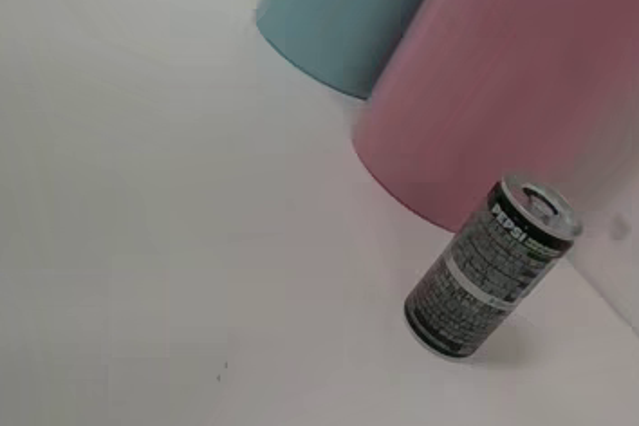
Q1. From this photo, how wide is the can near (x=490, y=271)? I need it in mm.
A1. 50

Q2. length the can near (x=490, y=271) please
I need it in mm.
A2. 110

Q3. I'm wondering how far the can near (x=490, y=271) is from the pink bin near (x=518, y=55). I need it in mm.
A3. 155

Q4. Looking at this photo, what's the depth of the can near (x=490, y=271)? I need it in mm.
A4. 377

